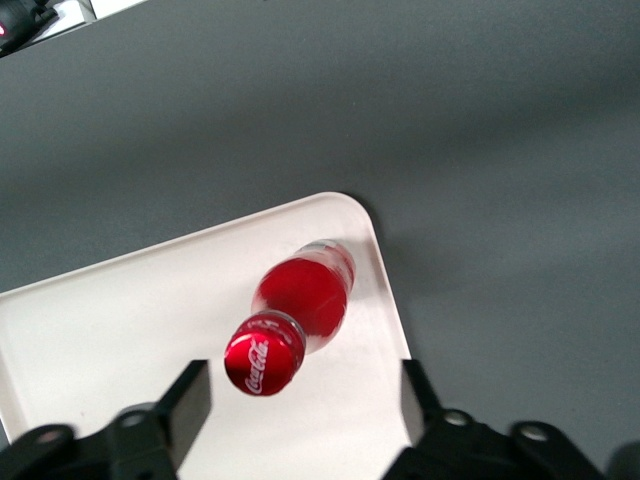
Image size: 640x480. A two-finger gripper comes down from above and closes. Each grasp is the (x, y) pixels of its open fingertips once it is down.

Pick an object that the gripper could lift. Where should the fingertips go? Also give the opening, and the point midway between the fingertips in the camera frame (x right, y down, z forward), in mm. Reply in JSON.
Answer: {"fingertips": [[229, 302], [325, 364]], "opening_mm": 50, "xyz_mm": [-21, 41, 169]}

